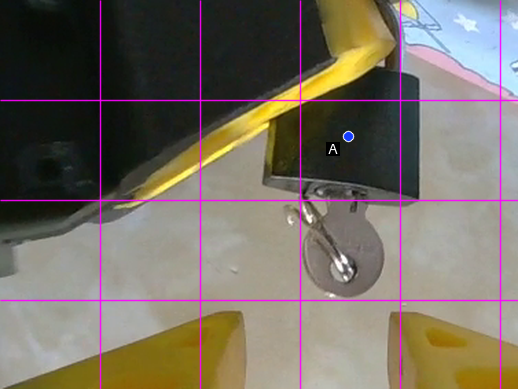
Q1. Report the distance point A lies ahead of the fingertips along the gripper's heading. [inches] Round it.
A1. 1 in.

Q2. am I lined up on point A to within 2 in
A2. Yes.

